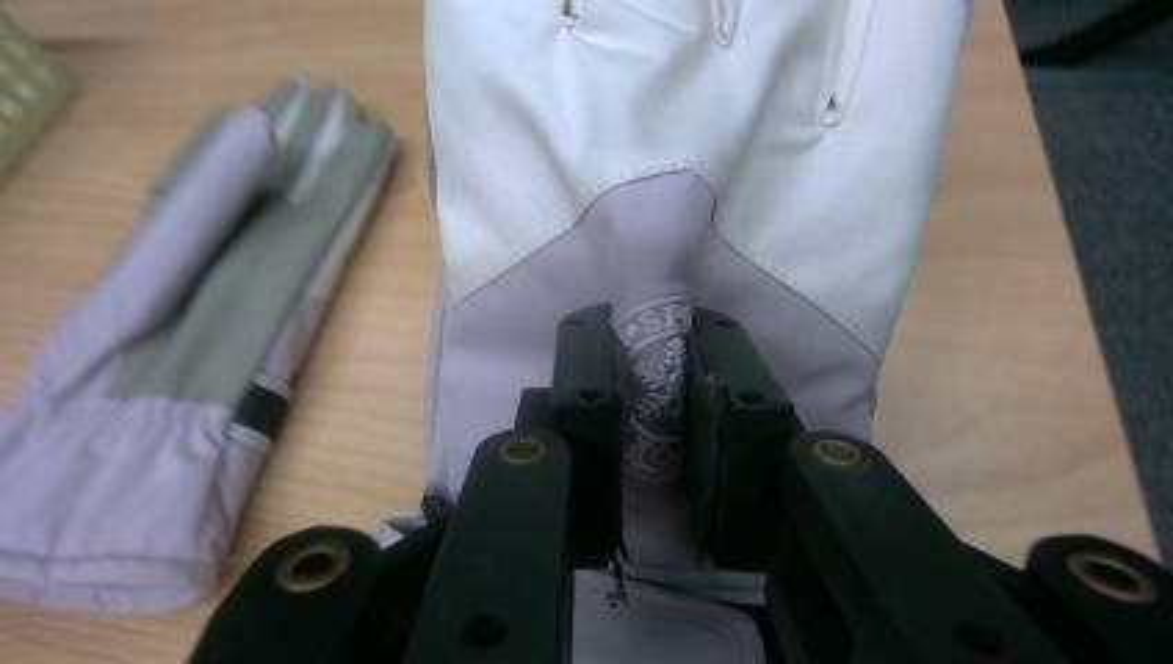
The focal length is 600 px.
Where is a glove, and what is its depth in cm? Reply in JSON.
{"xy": [139, 421], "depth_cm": 20.6}
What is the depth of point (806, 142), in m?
0.10
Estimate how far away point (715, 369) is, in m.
0.08
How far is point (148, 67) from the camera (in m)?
0.38
